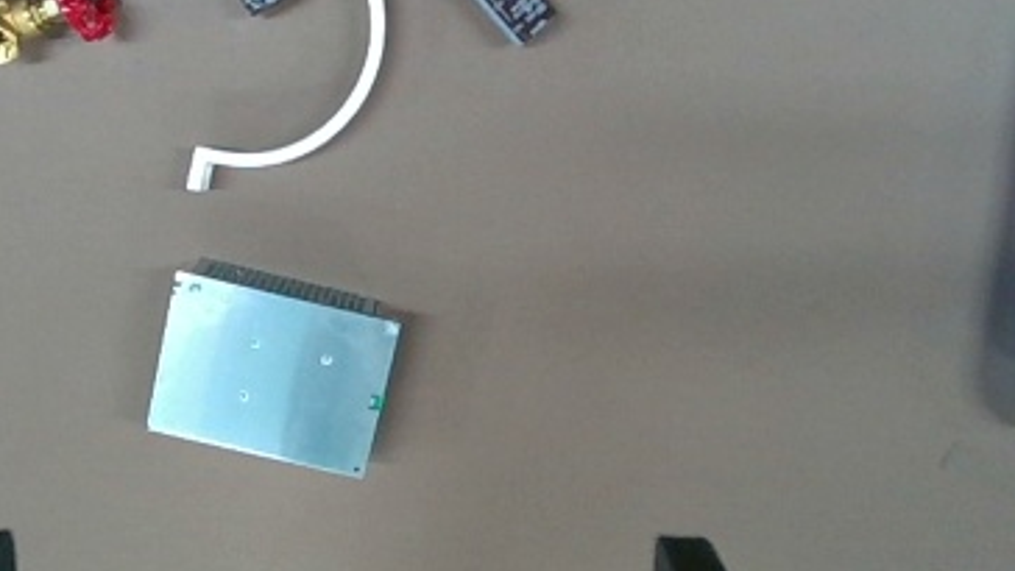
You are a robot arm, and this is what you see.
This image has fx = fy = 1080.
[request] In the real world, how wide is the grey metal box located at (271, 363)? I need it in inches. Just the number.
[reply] 5.1
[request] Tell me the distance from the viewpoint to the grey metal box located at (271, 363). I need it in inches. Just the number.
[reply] 24.3
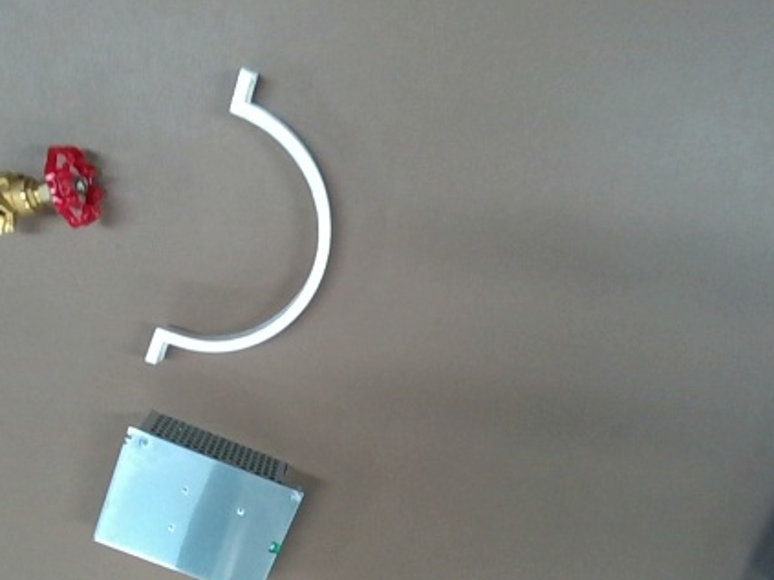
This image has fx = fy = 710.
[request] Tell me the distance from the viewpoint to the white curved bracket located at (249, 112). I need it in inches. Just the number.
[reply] 16.9
